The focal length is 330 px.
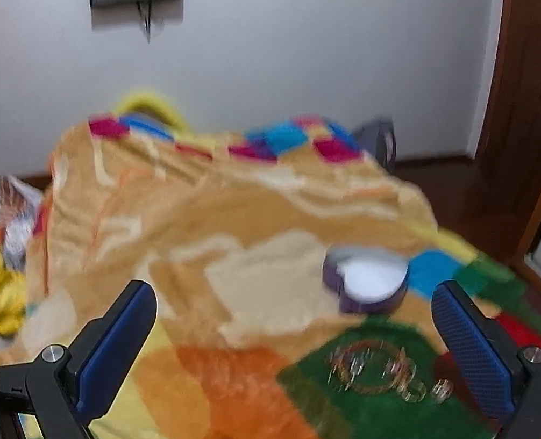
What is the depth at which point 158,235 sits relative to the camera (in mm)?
434

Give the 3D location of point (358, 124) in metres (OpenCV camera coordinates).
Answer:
(0.479, -0.517, 1.710)

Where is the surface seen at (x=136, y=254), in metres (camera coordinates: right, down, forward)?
(-0.173, 0.048, 0.402)

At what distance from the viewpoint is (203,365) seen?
0.841ft

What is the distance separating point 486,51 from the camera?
1614 mm

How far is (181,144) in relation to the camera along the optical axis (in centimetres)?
76.1

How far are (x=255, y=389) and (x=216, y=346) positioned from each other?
64 millimetres

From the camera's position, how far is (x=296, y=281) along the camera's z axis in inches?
15.12

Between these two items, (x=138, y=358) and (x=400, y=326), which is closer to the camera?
(x=138, y=358)

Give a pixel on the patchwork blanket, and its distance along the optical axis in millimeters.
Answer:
(239, 387), 233 millimeters

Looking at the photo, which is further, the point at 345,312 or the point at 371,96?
the point at 371,96

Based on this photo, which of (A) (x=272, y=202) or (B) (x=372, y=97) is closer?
(A) (x=272, y=202)

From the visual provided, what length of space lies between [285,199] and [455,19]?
1826 mm

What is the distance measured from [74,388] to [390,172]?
1.649 meters

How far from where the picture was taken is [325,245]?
1.443ft

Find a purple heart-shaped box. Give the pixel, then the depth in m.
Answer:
(365, 282), 0.349 m

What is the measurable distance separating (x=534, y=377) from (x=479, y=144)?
2.369 m

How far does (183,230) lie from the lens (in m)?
0.437

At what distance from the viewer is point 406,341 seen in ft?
0.946
